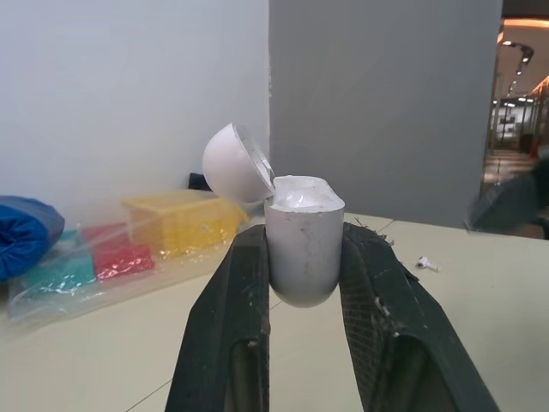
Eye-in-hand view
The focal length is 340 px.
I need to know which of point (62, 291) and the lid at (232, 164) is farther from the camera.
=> point (62, 291)
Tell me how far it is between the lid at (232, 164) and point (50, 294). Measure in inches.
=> 14.3
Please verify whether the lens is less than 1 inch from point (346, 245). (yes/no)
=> No
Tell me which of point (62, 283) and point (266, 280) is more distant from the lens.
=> point (62, 283)
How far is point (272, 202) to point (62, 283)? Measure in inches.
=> 14.7
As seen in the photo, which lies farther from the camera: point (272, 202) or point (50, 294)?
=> point (50, 294)
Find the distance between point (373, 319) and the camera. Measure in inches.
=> 2.5
